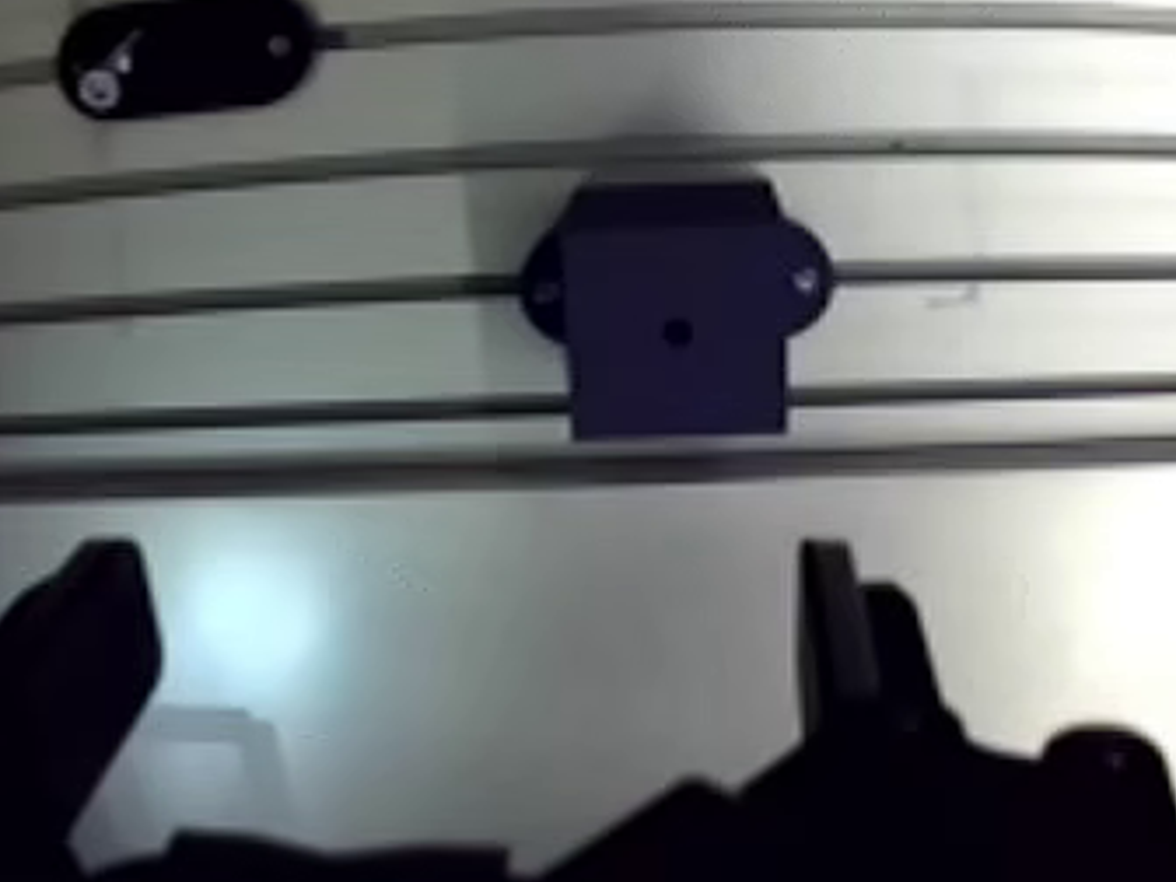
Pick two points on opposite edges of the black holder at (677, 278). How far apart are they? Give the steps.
True size: about 11.2 cm
Edges: (531, 316), (828, 304)
Size in the image = sqrt((828 - 531)^2 + (316 - 304)^2) = 297 px
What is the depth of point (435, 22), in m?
0.479
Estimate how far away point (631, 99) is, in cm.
48.7
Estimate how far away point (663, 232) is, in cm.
43.6
